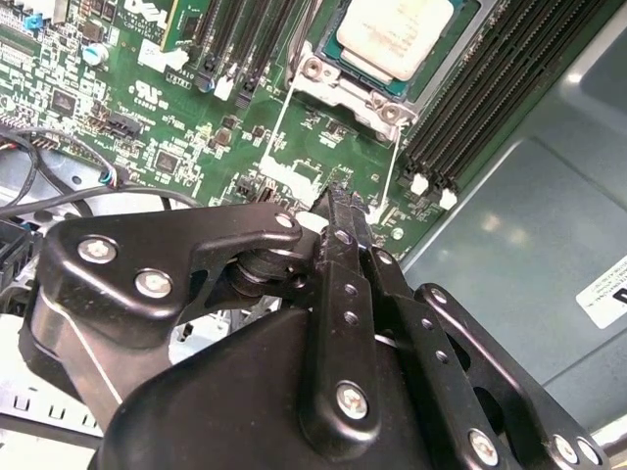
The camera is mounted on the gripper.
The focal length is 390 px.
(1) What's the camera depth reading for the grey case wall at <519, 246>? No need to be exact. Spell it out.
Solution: one hundred eighty-two millimetres
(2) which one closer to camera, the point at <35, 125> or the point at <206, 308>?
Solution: the point at <206, 308>
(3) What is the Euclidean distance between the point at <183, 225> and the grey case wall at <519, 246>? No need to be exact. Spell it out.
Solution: one hundred fifty-eight millimetres
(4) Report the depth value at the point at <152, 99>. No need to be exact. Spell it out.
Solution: two hundred three millimetres
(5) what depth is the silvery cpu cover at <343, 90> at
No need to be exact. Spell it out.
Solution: one hundred ninety-four millimetres
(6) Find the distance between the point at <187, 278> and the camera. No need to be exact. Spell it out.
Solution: seventy-five millimetres
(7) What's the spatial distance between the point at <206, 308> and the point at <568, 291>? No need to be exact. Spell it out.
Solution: one hundred thirty-seven millimetres
